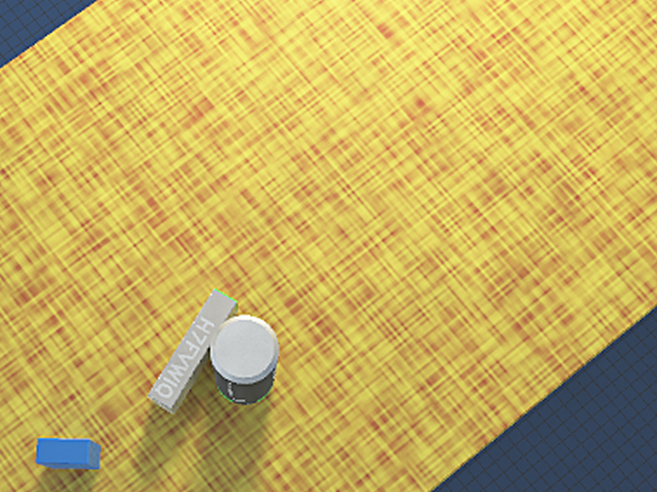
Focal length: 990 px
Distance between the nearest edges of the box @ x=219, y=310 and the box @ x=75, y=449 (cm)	5.9
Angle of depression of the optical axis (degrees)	73
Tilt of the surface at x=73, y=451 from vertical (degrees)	90
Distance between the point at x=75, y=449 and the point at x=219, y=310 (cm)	17.0
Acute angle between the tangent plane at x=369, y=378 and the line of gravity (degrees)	90
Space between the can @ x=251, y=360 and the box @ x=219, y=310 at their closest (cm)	0.9
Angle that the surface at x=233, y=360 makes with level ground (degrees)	0
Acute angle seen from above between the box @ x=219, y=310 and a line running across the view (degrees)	60
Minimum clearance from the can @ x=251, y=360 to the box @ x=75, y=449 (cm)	11.4
